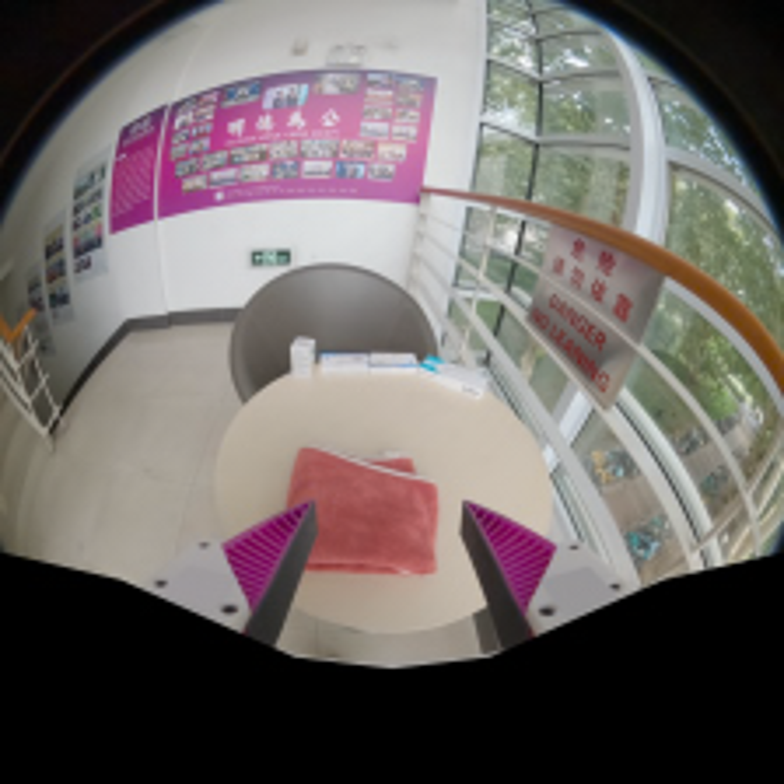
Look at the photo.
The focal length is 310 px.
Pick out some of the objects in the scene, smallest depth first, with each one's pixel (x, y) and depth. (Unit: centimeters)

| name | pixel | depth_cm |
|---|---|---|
| red towel | [372, 516] | 36.7 |
| small white box | [302, 348] | 62.1 |
| small white box | [330, 362] | 67.9 |
| small white box | [449, 376] | 68.3 |
| small white box | [379, 362] | 70.1 |
| gray chair | [344, 309] | 124.6 |
| green exit sign | [281, 257] | 215.9 |

